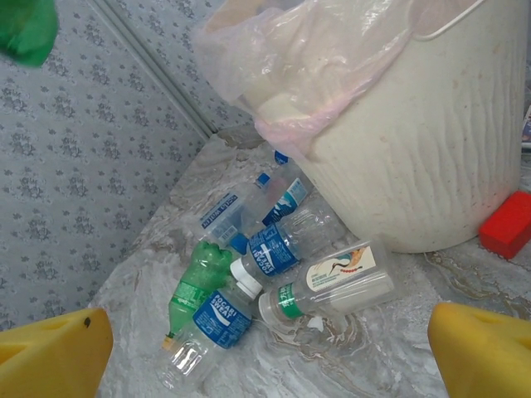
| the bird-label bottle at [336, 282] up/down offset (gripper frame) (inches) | down: 5.8 |
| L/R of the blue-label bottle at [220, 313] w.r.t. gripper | left |
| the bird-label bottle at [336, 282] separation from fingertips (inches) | 10.1 |
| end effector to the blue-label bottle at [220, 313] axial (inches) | 8.9 |
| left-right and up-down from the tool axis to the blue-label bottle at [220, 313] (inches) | left: 2.2 / down: 8.7 |
